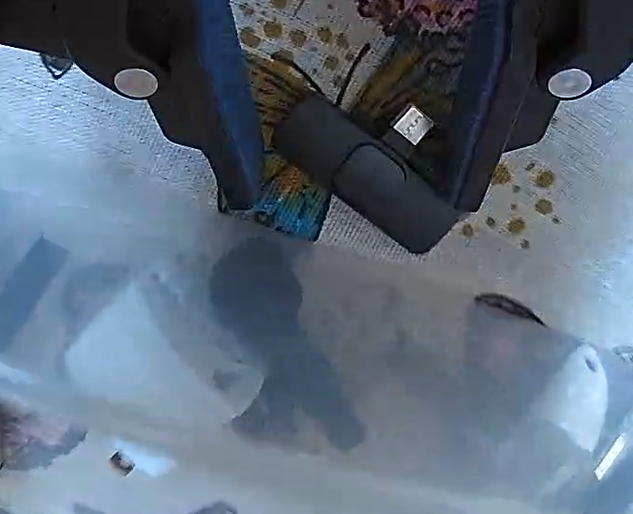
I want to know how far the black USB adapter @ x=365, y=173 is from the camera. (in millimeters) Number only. 116
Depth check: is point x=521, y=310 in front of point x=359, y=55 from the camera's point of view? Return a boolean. false
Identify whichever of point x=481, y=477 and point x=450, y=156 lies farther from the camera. point x=450, y=156
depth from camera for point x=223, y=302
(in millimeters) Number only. 100
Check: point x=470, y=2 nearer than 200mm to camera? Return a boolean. true
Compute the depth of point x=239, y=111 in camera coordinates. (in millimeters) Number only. 100
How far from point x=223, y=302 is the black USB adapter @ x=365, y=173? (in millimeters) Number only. 39
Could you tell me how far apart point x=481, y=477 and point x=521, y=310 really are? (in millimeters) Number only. 70
